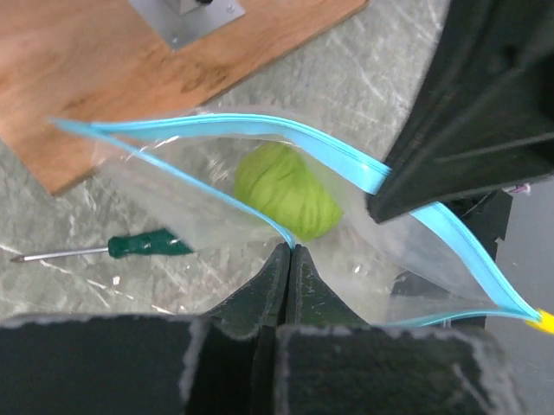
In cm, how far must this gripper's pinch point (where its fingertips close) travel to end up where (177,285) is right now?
22.6

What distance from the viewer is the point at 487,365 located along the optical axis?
0.030 m

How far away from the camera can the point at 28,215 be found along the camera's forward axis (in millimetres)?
334

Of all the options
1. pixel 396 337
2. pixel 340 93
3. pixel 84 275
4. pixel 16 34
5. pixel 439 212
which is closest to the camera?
pixel 396 337

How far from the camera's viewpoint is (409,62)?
0.486 metres

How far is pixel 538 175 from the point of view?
0.474ft

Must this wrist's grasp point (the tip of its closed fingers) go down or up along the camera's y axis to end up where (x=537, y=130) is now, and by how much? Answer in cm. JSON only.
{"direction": "up", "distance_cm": 4.7}

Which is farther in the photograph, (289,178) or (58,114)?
(58,114)

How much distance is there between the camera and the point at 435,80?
13.4 centimetres

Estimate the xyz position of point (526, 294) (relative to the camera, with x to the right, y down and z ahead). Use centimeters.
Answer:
(30.9, 10.8, 43.3)

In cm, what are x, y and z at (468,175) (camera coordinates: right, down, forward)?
(8.2, -1.4, 15.3)

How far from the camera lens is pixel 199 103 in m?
0.386

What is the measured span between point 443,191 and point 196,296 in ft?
0.843

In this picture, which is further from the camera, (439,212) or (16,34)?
(16,34)

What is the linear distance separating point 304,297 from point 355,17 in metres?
0.487

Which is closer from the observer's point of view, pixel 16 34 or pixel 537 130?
pixel 537 130

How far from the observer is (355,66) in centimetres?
46.2

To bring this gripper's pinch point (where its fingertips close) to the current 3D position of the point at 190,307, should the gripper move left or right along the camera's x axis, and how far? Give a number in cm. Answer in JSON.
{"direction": "left", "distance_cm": 8.4}

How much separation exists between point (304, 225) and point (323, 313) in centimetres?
23.8

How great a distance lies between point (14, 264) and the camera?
0.322 meters

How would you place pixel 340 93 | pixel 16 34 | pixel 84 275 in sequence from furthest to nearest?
1. pixel 340 93
2. pixel 16 34
3. pixel 84 275

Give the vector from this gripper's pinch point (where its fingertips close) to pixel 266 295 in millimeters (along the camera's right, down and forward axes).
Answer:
(-10, 3, -56)

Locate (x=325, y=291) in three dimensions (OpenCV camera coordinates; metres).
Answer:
(0.013, 0.022, 0.096)

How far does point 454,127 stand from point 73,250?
32.0 cm

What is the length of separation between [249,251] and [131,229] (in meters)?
0.109

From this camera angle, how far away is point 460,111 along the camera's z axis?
12.5cm

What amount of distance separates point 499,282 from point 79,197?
1.101 feet
